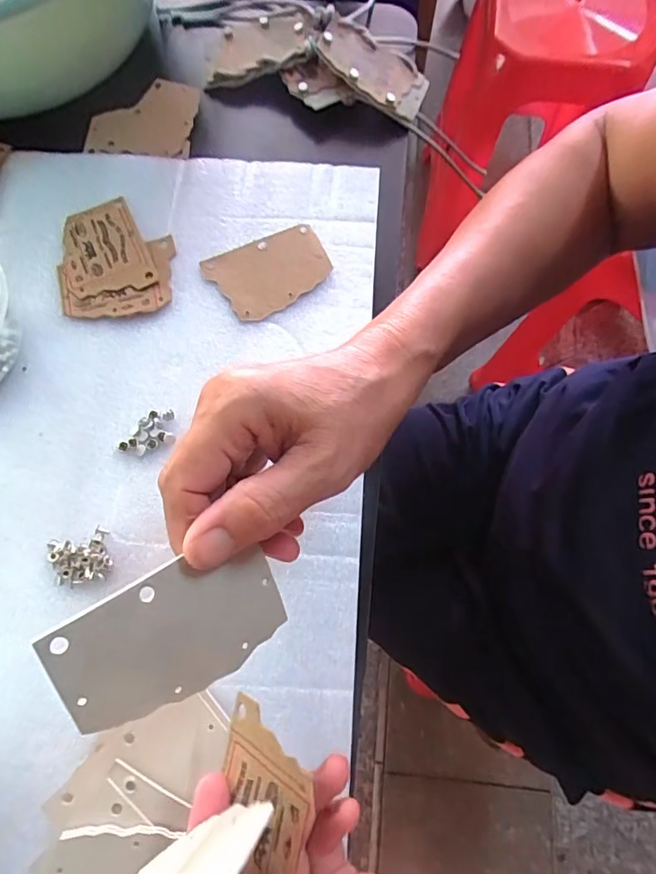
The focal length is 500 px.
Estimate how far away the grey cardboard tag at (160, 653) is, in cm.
18.8
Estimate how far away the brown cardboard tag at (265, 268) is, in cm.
32.8
